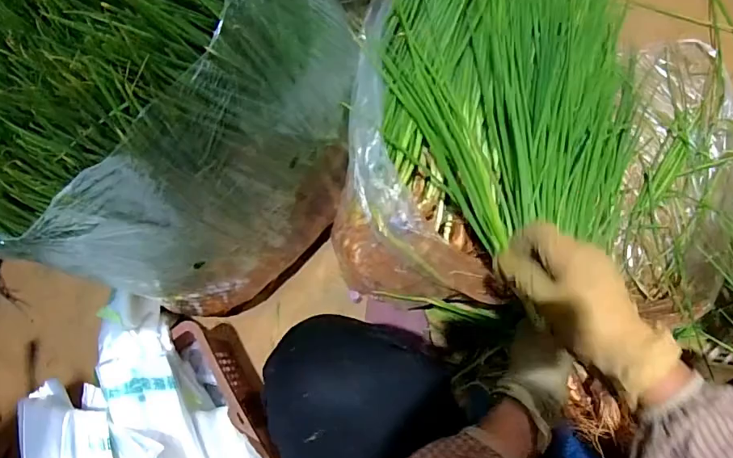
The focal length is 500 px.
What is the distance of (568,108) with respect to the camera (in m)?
0.59

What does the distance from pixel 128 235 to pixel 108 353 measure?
0.907ft

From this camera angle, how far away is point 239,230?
570 millimetres

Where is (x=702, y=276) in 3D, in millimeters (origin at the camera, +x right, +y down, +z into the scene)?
(510, 59, 636)

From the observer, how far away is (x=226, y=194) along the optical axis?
0.48 meters

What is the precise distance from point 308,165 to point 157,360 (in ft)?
1.05

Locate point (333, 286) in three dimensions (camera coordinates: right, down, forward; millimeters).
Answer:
(-53, 89, 778)

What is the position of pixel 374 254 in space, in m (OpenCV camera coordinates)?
(0.009, 0.029, 0.587)

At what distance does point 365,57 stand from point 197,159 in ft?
0.85

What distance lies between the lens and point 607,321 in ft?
0.98

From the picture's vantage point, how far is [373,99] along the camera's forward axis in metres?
0.55

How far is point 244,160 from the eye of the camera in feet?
1.52

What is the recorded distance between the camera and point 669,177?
28.12 inches

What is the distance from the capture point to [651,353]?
0.28 m

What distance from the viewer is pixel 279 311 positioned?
0.78 m
